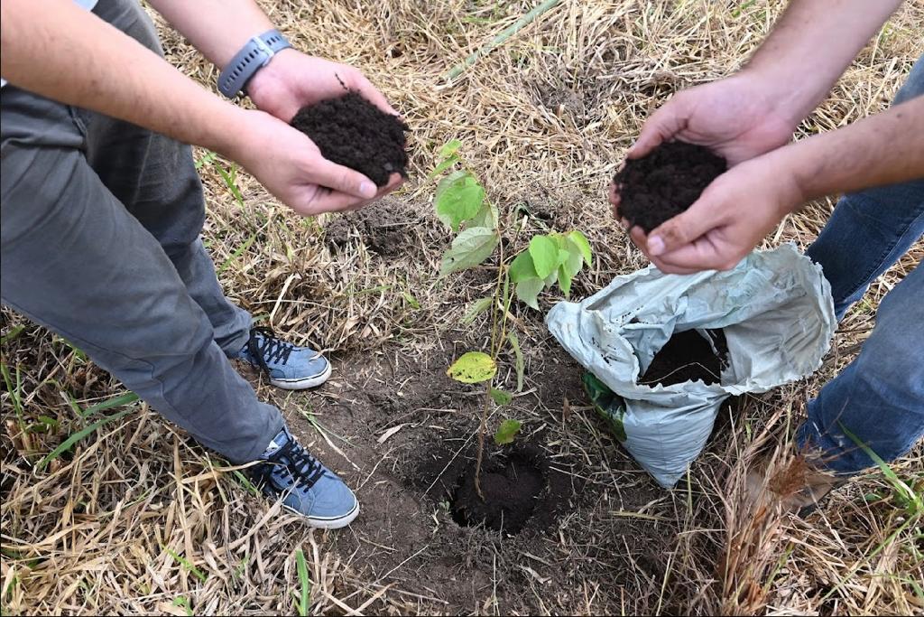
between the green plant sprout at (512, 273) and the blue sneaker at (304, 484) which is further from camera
the blue sneaker
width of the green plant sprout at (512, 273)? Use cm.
19.7 cm
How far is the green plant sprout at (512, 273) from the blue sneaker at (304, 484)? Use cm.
51.2 cm
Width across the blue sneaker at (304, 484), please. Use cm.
9.0 cm
